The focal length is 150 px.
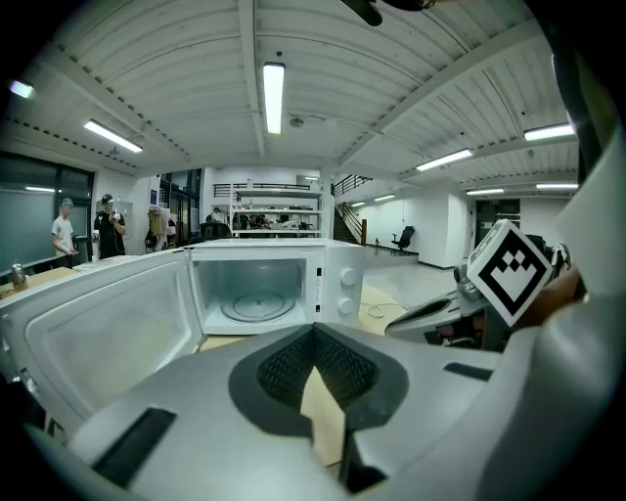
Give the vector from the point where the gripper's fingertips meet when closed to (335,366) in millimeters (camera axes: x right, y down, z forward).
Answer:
(6, 15, -36)

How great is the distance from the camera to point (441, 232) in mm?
3859

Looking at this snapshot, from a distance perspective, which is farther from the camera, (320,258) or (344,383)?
(320,258)

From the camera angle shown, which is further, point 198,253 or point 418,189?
point 418,189

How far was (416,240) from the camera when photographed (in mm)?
4822

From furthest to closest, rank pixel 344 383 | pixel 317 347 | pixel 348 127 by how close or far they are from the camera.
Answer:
pixel 348 127 → pixel 317 347 → pixel 344 383

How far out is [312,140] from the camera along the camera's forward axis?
105.10 inches

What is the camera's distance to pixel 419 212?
15.033 ft

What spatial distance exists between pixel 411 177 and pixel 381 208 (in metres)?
2.143

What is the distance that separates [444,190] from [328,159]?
378.8 cm

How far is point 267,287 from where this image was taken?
57.9cm

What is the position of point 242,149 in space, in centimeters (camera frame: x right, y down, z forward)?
(-161.6, -232.5, 281.6)

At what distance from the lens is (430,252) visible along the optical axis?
4.283m

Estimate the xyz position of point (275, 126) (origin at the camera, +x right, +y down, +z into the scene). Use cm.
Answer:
(-53.6, -178.2, 172.8)

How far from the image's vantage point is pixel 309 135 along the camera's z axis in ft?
8.179

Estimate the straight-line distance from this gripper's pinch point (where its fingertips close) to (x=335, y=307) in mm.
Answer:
273

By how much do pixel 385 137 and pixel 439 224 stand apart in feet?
11.562

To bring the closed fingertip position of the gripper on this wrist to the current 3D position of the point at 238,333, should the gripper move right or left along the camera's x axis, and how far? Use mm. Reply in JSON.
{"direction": "left", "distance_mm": 211}

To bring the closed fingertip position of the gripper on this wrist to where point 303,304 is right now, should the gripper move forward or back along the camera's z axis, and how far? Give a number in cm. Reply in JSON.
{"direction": "forward", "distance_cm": 29.8}

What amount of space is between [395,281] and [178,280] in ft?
12.268

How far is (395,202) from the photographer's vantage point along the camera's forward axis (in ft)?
17.661

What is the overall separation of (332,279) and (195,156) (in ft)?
14.523

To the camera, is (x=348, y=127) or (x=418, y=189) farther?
(x=418, y=189)

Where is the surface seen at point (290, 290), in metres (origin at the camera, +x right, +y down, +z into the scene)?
(-0.087, 0.160, 0.581)

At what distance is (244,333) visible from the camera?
0.351 m

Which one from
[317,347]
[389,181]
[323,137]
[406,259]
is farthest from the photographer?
[406,259]

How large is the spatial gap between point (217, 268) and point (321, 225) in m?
3.265
